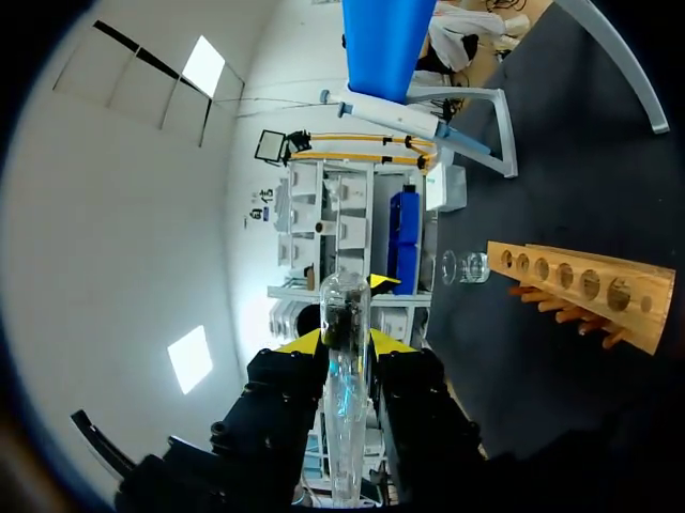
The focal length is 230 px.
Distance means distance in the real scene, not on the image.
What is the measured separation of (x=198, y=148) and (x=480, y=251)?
2462 millimetres

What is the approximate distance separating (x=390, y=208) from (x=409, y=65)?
2172 millimetres

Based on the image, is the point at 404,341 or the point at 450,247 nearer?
the point at 450,247

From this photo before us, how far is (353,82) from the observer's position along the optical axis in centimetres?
20.9

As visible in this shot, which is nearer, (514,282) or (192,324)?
(514,282)

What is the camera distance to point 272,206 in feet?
7.829

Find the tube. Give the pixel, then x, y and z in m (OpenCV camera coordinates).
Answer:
(345, 406), at (-0.001, 0.088, 0.104)

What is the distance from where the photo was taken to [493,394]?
0.267 m

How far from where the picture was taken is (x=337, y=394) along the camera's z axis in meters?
0.104

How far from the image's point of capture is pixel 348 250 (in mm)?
1966

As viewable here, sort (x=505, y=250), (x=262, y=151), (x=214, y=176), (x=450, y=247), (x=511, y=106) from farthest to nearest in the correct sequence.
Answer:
(x=214, y=176) > (x=262, y=151) > (x=450, y=247) > (x=511, y=106) > (x=505, y=250)

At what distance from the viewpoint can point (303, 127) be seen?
2.256 meters

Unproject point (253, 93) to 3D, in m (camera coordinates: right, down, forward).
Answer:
(-1.231, -2.059, 2.252)

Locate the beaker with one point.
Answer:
[462,268]

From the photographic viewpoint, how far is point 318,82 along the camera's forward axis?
7.192 ft

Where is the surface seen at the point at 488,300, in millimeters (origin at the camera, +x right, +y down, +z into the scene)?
(267, 96, 357)

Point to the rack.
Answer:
[583,282]

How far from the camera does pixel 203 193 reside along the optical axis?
198.6 cm

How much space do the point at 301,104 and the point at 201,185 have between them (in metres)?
1.459

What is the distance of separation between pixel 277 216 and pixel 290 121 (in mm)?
1136
